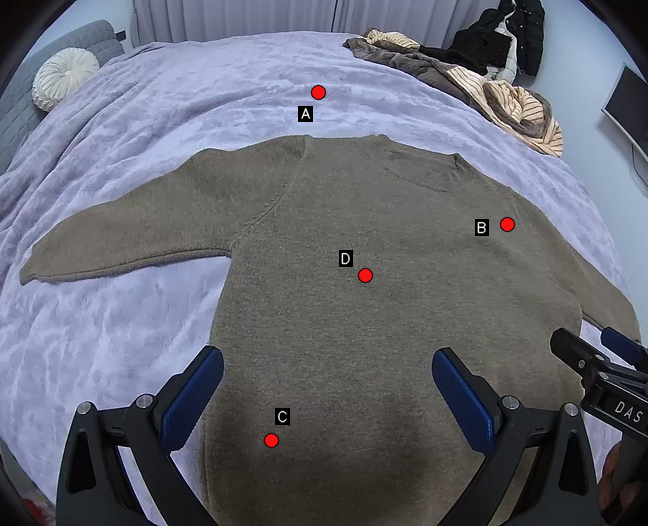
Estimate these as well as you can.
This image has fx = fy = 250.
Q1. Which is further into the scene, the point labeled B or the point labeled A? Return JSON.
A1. {"result": "point labeled A"}

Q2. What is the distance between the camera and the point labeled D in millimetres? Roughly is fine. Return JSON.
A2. {"result_mm": 216}

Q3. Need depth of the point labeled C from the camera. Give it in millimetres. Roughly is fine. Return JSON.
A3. {"result_mm": 145}

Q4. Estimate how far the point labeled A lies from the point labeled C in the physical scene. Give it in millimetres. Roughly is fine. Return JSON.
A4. {"result_mm": 511}

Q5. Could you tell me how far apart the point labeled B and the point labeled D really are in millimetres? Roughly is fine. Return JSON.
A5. {"result_mm": 233}

